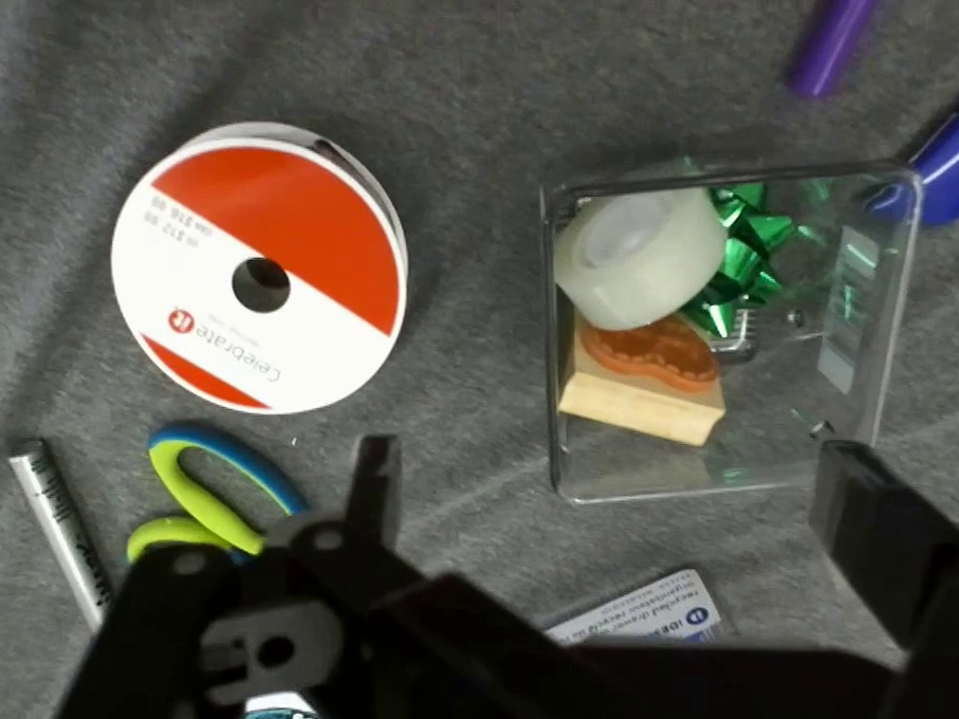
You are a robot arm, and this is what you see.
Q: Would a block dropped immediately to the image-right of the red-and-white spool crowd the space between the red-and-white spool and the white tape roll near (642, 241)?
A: yes
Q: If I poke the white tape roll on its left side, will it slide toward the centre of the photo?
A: no
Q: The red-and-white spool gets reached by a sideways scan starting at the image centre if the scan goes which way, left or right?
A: left
